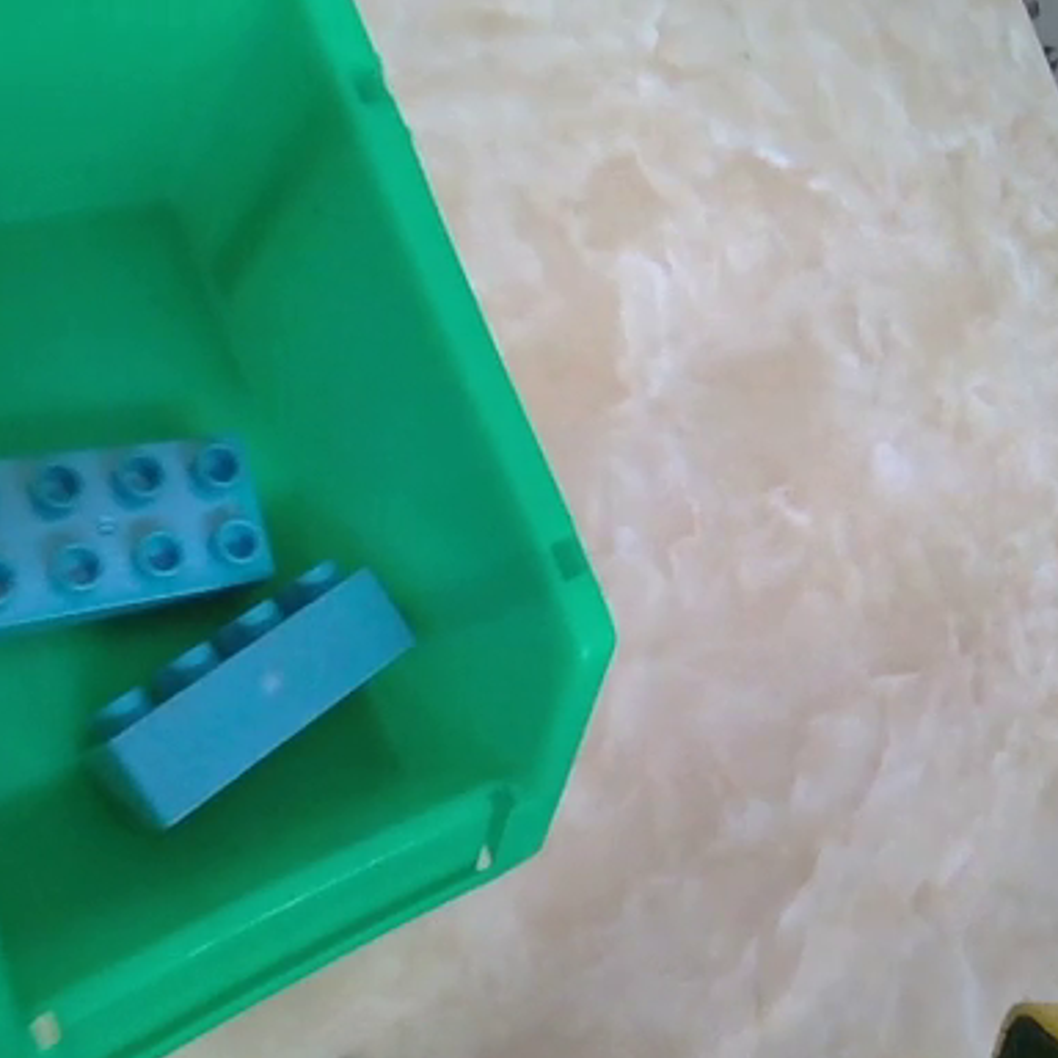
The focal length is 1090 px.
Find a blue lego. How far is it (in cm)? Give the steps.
Position in the image: (53, 538)
Edges: (85, 452), (109, 613)
Apparent size = sqrt((109 - 85)**2 + (613 - 452)**2) = 163 px
Real size ~ 3.2 cm
Distance = focal length * real size / apparent size = 1090 * 3.2 / 163 = 21.4 cm
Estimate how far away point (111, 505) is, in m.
0.21
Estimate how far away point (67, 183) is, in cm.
22.8
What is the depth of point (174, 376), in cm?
24.3
